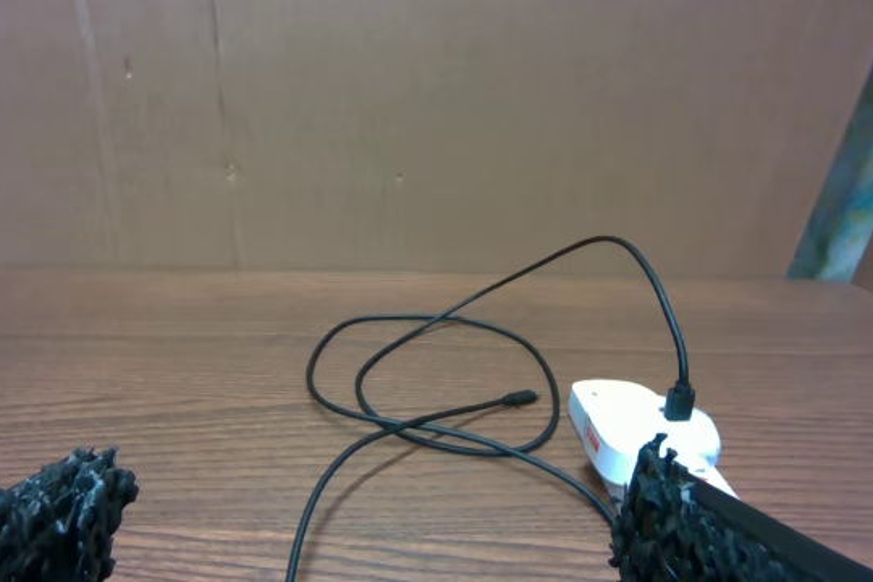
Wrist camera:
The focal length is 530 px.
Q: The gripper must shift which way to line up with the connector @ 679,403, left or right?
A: Right for the connector @ 679,403.
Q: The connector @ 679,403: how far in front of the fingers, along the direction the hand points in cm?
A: 17 centimeters forward.
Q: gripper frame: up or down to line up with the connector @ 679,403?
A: It's down in the gripper's frame.
